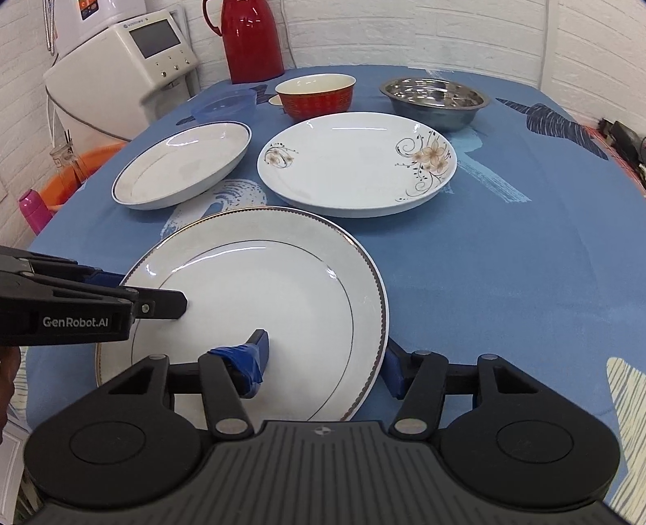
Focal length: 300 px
Prompt: From the camera's point of view, is the spot at pixel (495, 95) or the spot at pixel (212, 207) farther away?
Response: The spot at pixel (495, 95) is the more distant one.

Prompt: Find out if the spot at pixel (487, 323) is farther than 30 cm from the camera
Write 1 for yes and 0 for no.
Response: 0

Prompt: How long would a straight line from the red thermos at (253, 37) to the spot at pixel (212, 207) be, in cm? A rough figure will do.
Response: 55 cm or so.

